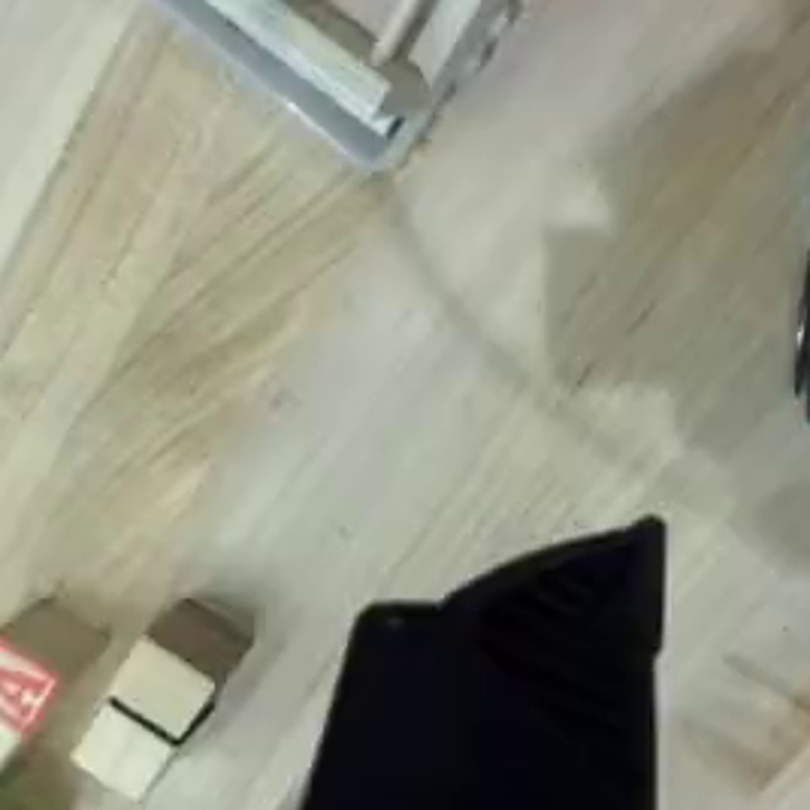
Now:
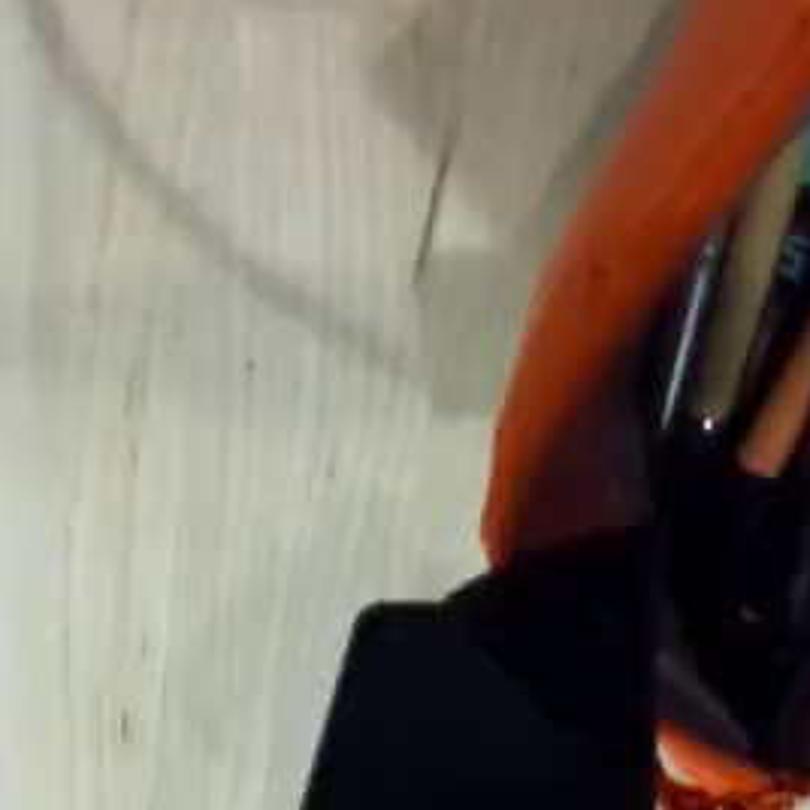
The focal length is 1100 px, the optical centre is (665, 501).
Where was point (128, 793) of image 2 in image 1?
[542, 441]
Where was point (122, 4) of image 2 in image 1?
out of view
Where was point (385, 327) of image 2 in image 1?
out of view
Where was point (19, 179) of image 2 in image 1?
out of view
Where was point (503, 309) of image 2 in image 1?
out of view
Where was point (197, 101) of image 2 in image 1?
out of view
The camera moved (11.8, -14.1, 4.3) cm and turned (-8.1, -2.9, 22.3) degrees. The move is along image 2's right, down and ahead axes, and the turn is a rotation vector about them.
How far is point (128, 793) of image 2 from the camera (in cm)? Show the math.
In image 1: (542, 441)
Lens distortion: small
With the camera's turn undone = (542, 441) rotated by (8.1, 2.9, -22.3) degrees = (552, 329)
Shift in y = 329 - 793 = -464 px
Pixels from centre = 329 - 501 = -172 px
Depth = (focal length × move down - pixels from centre × move ahead) / shift = (1100 × (-14.1) - (-172) × 4.3) / (-464) = (-15510 - (-739.6)) / (-464) = -14770.4 / (-464) = 31.8 cm
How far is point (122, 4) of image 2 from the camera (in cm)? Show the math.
In image 1: out of view, so can't triangulate
Depth ≈ 22.0 cm
